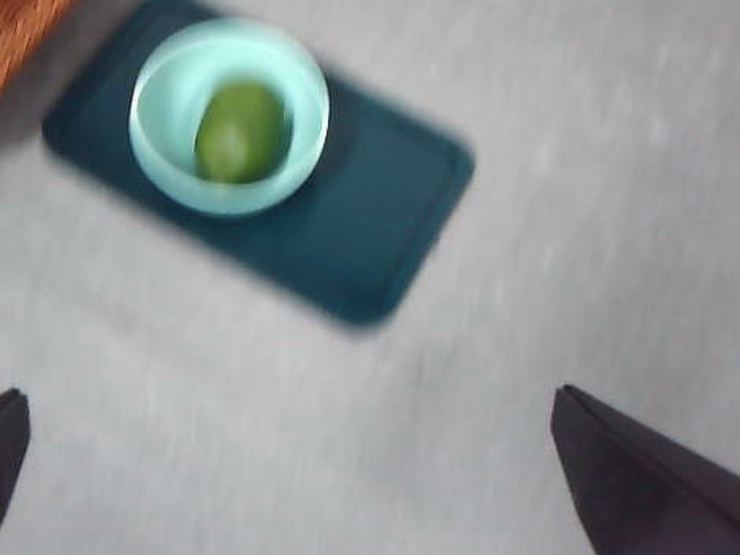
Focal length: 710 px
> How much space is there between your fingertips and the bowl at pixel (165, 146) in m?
0.344 m
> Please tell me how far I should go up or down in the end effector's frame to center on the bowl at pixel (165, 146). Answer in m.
down: 0.036 m
